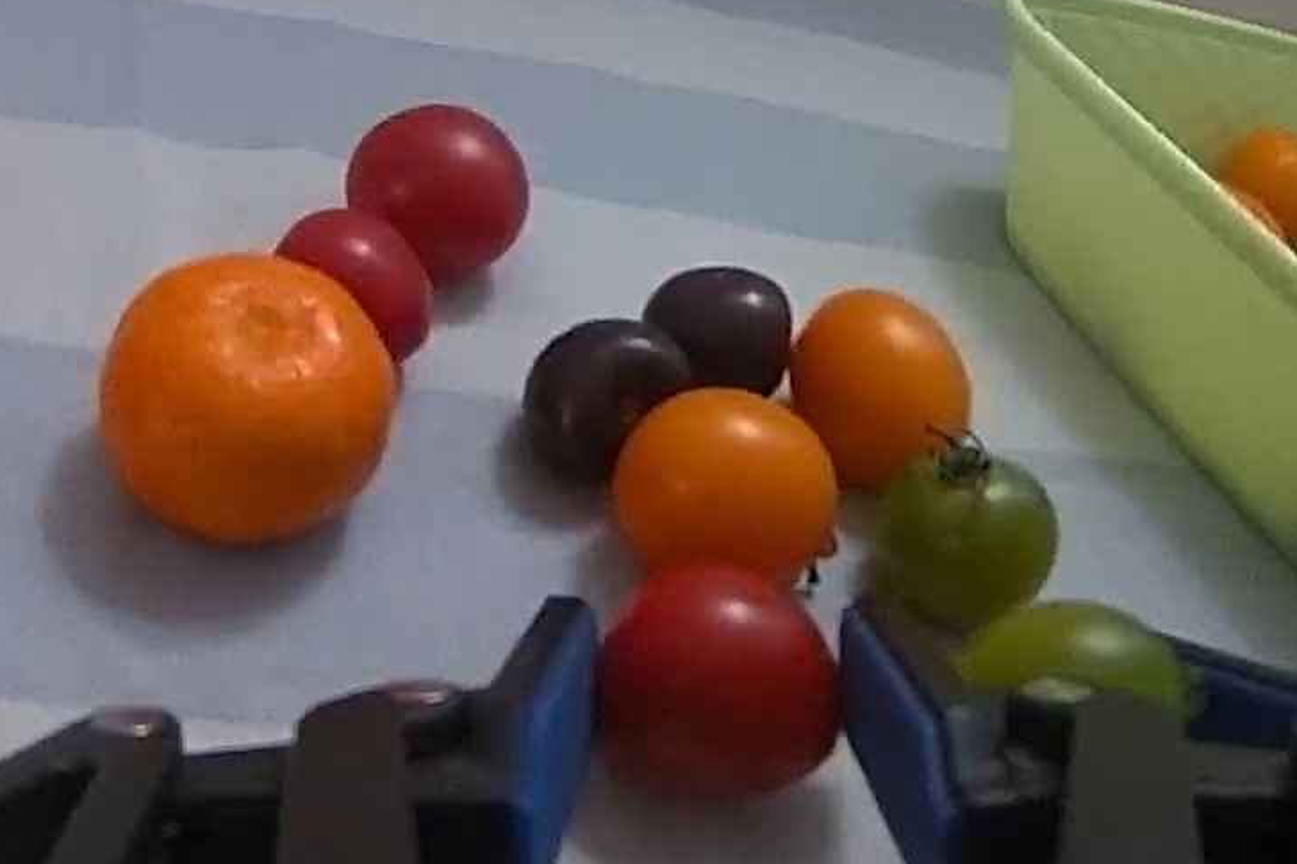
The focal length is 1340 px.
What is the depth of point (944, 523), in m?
0.189
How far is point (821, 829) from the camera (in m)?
0.165
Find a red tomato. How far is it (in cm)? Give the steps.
Pixel: (709, 670)
Edge pixels: (716, 564), (716, 797)
Apparent span = 797 − 564 = 233 px
Actual span ≈ 2.6 cm
Distance from the camera = focal length × actual span ÷ apparent span = 1340 × 2.6 ÷ 233 = 15.0 cm
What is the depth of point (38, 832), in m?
0.079
